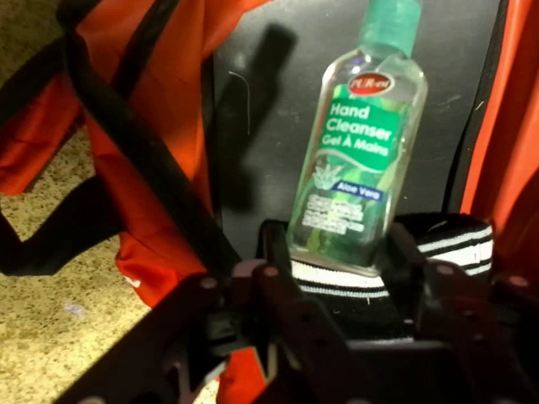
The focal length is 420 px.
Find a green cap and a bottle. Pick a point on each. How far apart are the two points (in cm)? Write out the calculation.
Green cap: pixel (390, 23), depth ≈ 15.4 cm
Bottle: pixel (356, 156), depth ≈ 14.8 cm
Gap across the image ≈ 5.1 cm
Depth gap = 15.4 − 14.8 = 0.6 cm
Straight-line distance = √(gap across the image² + depth gap²) = √(5.1² + 0.6²) = 5.1 cm
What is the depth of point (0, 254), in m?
0.24
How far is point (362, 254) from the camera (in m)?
0.15
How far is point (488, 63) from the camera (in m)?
0.32
